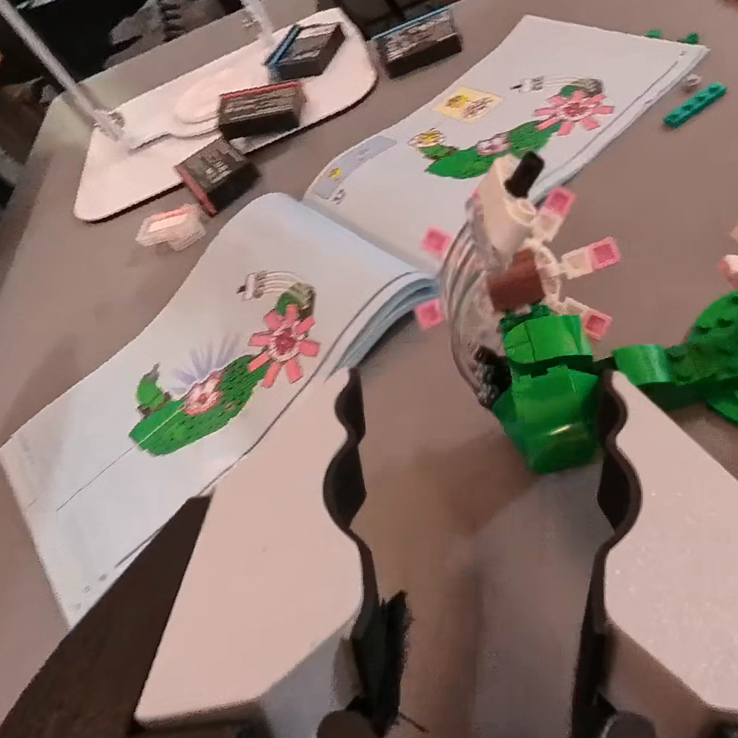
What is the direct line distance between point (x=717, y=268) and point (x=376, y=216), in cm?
Roughly 16.4 cm

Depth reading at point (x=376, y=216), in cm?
Roughly 29.3 cm

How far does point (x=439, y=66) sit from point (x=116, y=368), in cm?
Roughly 26.9 cm

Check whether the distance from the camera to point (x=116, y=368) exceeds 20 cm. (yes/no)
Yes

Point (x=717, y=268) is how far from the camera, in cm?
Roughly 19.4 cm

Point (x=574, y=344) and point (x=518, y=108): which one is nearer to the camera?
Point (x=574, y=344)

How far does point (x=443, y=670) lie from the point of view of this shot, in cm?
Roughly 15.3 cm

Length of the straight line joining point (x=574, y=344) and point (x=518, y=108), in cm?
Roughly 21.4 cm

